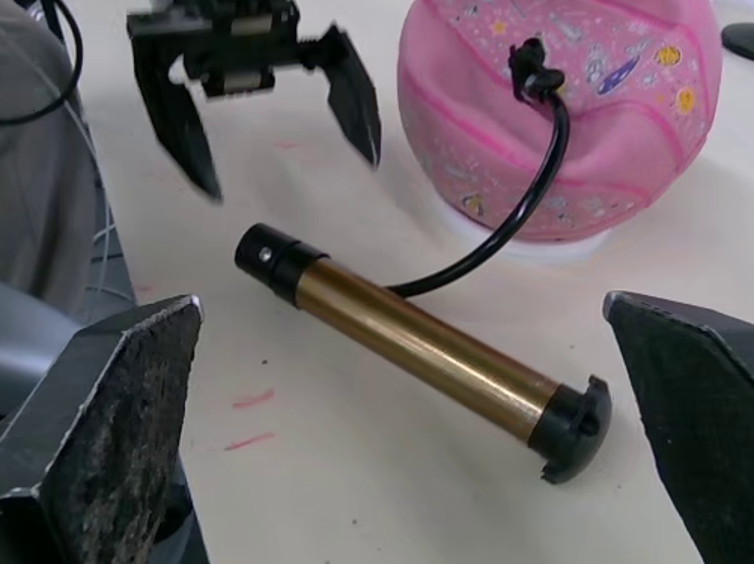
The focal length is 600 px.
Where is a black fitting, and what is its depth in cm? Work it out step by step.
Pixel: (569, 430)
Endpoints: (545, 478), (598, 379)
Apparent size = sqrt((598 - 545)**2 + (478 - 379)**2) = 112 px
Physical size ~ 4.5 cm
Depth = focal length * physical size / apparent size = 600 * 4.5 / 112 = 24.1 cm
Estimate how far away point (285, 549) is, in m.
0.223
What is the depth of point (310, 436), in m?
0.260
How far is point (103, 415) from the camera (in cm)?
6.6
